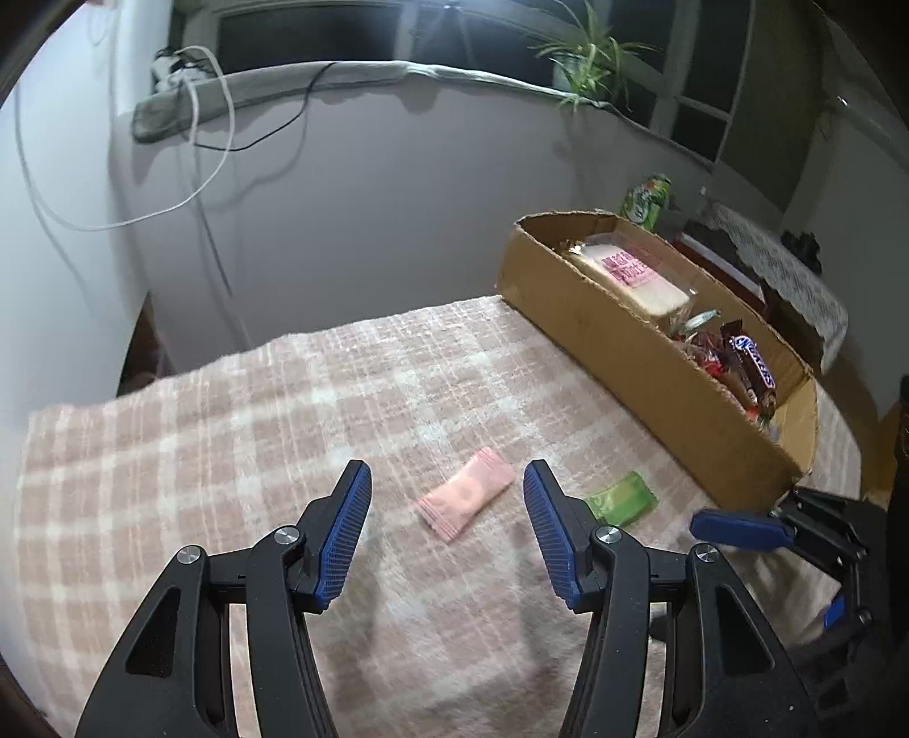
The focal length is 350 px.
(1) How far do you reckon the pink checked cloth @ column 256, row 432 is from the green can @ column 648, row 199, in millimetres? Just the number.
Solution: 949
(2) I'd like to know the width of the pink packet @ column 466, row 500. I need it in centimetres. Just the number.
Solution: 2.1
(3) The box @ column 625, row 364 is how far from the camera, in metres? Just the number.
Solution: 0.186
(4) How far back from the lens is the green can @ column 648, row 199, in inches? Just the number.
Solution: 27.7
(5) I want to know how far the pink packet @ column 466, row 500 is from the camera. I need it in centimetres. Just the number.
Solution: 14.8
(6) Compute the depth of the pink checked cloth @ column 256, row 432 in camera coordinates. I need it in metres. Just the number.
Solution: 0.156
